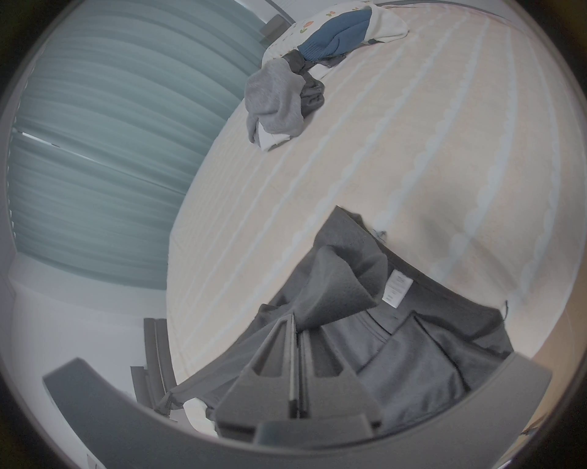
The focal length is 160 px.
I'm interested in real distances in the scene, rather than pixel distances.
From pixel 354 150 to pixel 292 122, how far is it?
138 millimetres

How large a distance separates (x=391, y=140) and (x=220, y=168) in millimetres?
618

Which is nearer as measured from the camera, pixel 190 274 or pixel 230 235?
pixel 230 235

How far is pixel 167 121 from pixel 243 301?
1468mm

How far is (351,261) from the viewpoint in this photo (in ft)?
0.49

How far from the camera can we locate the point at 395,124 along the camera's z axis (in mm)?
161

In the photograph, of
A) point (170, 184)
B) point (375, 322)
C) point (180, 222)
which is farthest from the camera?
point (170, 184)

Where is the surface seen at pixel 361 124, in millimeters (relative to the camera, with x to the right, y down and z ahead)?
(102, -166, 196)

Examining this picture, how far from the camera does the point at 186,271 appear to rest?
0.56 meters

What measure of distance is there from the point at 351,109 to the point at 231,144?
21.61 inches

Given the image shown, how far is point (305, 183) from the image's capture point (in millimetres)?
241

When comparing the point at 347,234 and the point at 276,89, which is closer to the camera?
the point at 347,234

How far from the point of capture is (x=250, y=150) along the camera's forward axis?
0.42 metres

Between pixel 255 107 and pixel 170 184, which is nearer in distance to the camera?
pixel 255 107

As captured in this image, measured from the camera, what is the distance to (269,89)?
9.77 inches

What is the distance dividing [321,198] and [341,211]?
4.3 cm

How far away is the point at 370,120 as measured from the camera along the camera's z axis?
0.614 ft

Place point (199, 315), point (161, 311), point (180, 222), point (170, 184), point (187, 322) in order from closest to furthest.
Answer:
point (199, 315) < point (187, 322) < point (180, 222) < point (170, 184) < point (161, 311)

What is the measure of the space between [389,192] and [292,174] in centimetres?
16.7

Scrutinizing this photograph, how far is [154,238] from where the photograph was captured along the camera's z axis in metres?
1.40

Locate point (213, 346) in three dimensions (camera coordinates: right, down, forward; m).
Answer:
(-0.198, 0.275, 0.315)

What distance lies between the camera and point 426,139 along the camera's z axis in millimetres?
133

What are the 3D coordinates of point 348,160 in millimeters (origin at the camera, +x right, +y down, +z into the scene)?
(76, -103, 199)
